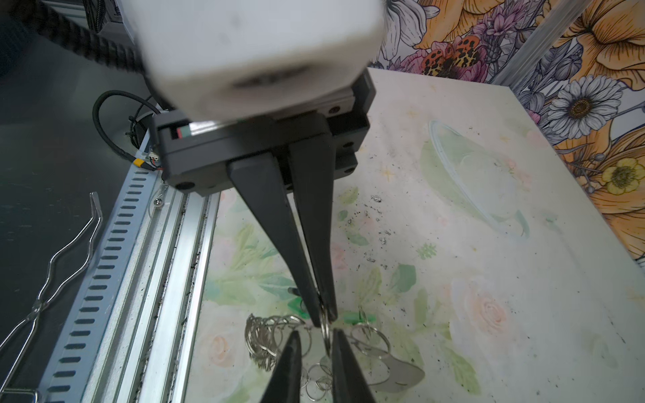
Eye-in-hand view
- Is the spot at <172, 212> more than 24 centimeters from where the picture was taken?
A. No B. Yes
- B.
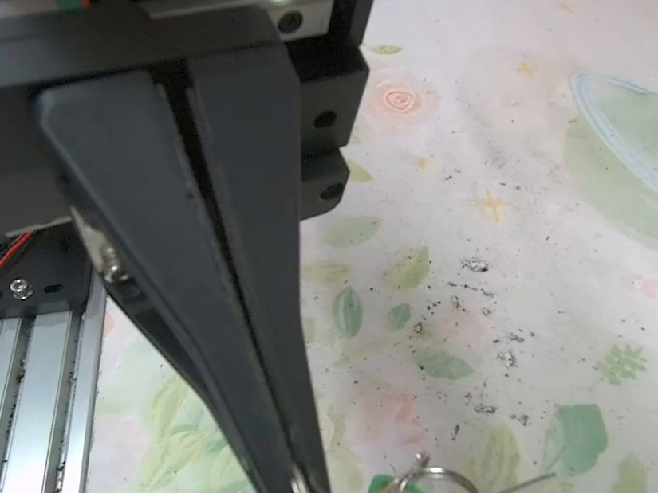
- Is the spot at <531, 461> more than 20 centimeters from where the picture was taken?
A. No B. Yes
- B.
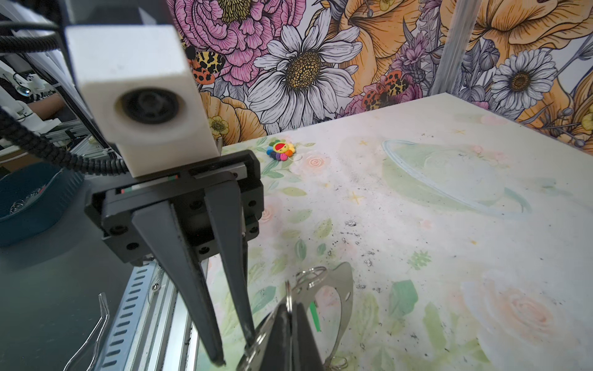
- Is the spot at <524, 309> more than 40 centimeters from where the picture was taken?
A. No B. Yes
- A.
